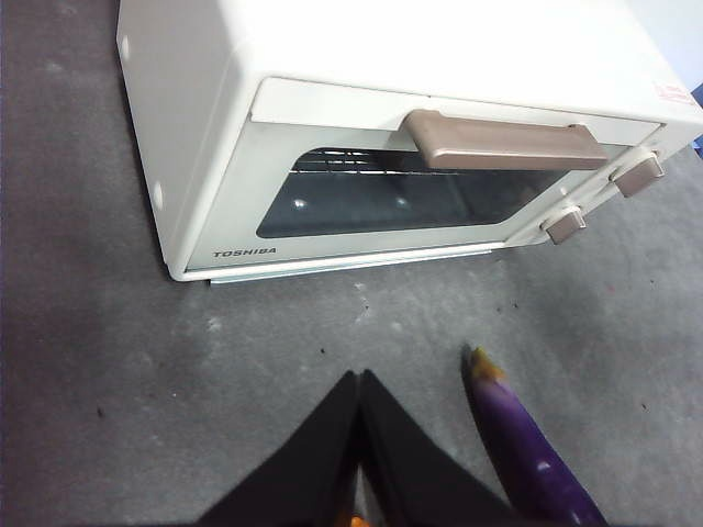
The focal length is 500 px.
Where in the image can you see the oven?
[330,165]

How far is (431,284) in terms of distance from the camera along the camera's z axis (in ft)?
1.469

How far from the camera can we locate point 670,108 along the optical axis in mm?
339

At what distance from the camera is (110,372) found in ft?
0.965

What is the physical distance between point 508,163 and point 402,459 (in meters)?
0.198

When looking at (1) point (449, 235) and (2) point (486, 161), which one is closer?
(2) point (486, 161)

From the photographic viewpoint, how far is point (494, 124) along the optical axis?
0.823ft

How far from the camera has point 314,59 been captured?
0.189 m

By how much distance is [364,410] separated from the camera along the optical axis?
100 millimetres

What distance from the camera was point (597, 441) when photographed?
44.9cm

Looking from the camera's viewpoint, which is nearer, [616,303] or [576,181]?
[576,181]

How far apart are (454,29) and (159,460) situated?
0.280 metres

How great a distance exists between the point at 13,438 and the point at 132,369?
0.217ft

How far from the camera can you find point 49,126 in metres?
0.353

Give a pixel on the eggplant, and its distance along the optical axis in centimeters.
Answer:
(527, 439), 36.4 centimeters

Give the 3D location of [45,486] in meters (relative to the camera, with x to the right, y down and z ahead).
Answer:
(-0.160, 0.114, 0.254)

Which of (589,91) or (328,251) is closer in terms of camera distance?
(589,91)

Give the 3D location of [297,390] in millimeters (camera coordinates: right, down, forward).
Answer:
(-43, 87, 342)

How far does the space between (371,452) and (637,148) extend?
14.00 inches
